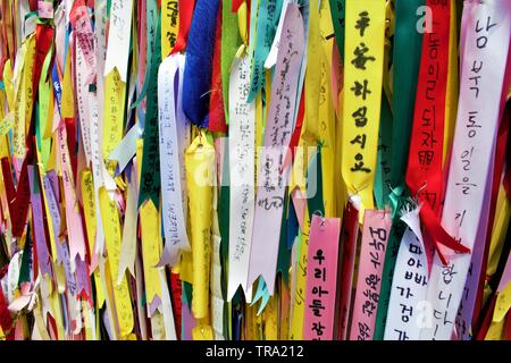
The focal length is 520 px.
distance camera to the white ribbon with korean script at (277, 151) (centimeters): 68.2
the surface at (499, 79) z-depth (centimeters): 56.6
range to the green ribbon at (152, 134) (centimeters): 74.8
nearer of the surface at (245, 176) and the surface at (130, 280): surface at (245, 176)
